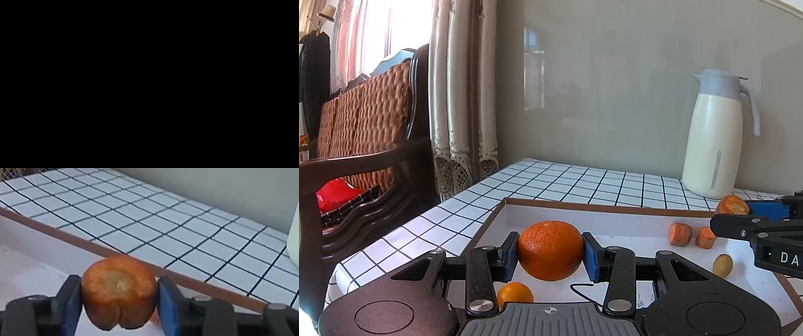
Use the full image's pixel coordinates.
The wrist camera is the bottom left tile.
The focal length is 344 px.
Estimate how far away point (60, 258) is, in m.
0.338
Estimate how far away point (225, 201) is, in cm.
56.8
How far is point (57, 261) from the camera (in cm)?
34.1
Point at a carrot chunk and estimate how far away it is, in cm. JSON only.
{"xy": [119, 291], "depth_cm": 13.2}
